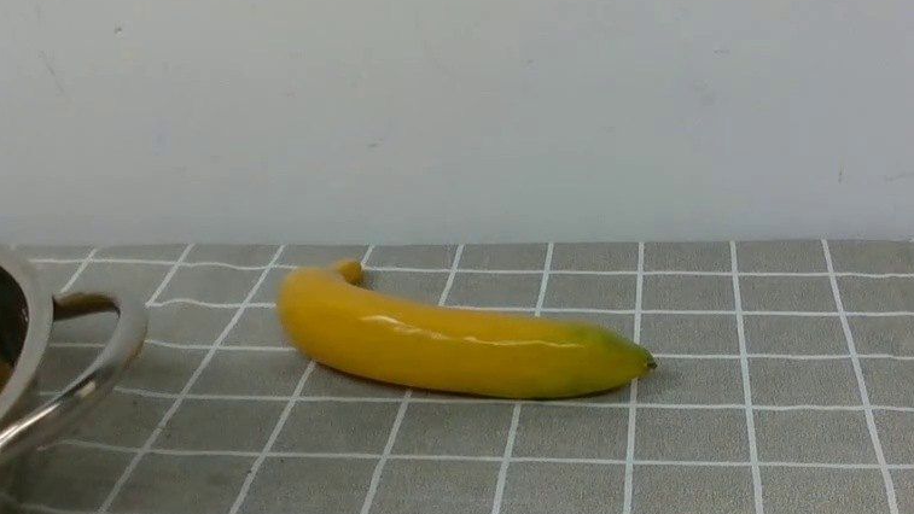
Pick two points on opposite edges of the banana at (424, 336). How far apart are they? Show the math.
Physical size: about 15.8 cm
Endpoints: (278, 297), (612, 388)
Apparent size = sqrt((612 - 278)^2 + (388 - 297)^2) = 346 px
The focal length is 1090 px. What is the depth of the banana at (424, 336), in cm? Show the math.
Distance from the camera = focal length * physical size / apparent size = 1090 * 15.8 / 346 = 49.8 cm
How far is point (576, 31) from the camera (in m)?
0.53
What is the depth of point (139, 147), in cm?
57.6
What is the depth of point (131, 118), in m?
0.57
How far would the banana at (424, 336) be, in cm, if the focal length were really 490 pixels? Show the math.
Distance from the camera = focal length * physical size / apparent size = 490 * 15.8 / 346 = 22.4 cm
